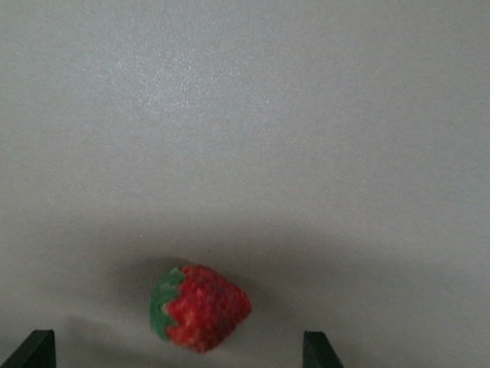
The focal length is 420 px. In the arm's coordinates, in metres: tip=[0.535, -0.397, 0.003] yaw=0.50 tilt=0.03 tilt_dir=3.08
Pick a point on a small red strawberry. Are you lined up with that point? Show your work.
Small red strawberry: at (198, 306)
Spot straight below the gripper: (182, 331)
Error right in the picture ~ 0.009 m
Error up in the picture ~ 0.020 m
Picture right, in the arm's axes = (cos(yaw), sin(yaw)) = (cos(0.50), sin(0.50)) = (0.878, 0.479)
Picture up, in the arm's axes = (-sin(yaw), cos(yaw)) = (-0.479, 0.878)
Move = error right * picture right + error up * picture up = 0.009 * (0.878, 0.479) + 0.020 * (-0.479, 0.878) = (-0.002, 0.022) m
Goal = tip + move = (0.535, -0.397) + (-0.002, 0.022) = (0.533, -0.375) m
Distance to move = sqrt((-0.002)**2 + 0.022**2) = 0.022 m
Lined up (within 0.02 m)? 0.022 >= 0.02, so no
